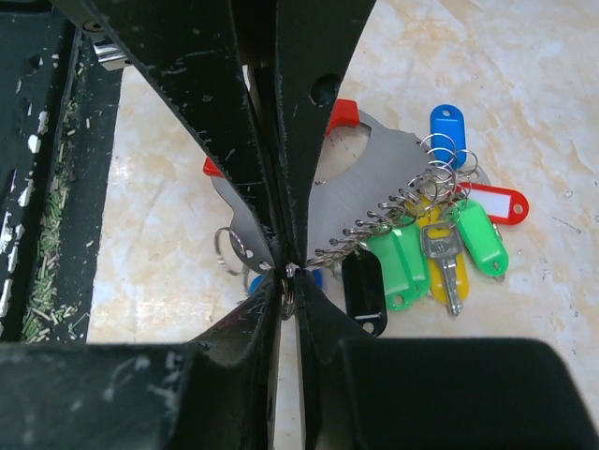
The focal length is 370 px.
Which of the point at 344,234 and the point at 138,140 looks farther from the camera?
the point at 138,140

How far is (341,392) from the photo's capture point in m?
0.04

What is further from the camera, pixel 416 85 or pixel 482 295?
pixel 416 85

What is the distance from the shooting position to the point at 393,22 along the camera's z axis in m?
0.27

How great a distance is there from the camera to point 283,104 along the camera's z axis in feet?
0.28

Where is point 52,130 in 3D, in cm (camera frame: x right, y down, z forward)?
(-15.6, -6.2, 23.0)

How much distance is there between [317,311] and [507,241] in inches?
6.97

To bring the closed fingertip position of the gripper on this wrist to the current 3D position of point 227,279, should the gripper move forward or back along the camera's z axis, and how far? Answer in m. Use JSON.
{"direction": "forward", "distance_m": 0.055}

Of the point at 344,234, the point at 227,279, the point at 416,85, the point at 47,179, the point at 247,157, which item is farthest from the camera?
the point at 416,85

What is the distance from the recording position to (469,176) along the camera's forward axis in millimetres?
235

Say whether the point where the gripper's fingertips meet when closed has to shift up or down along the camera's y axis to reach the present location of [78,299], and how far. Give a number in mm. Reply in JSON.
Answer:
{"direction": "down", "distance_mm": 21}

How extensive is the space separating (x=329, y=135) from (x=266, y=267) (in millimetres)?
114

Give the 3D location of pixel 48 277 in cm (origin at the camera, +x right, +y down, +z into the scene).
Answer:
(-14.7, 2.9, 21.2)

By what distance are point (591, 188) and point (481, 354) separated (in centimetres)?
27.4

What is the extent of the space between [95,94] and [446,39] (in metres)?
0.25

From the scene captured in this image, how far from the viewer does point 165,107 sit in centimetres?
23.3

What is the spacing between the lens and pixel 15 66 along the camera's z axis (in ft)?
0.76

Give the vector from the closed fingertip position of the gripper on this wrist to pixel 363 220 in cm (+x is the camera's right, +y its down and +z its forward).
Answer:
(3.4, -2.4, 2.5)

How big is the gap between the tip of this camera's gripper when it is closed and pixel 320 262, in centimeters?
2.5

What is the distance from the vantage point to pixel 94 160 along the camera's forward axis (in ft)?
0.77

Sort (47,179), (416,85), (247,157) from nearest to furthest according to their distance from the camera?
(247,157), (47,179), (416,85)

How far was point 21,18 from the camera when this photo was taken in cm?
24.1

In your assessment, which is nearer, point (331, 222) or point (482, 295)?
point (331, 222)

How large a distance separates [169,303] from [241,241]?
0.07m

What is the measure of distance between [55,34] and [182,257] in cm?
17.7

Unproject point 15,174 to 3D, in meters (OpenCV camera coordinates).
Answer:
(-0.165, -0.031, 0.210)

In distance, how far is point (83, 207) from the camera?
0.23 meters
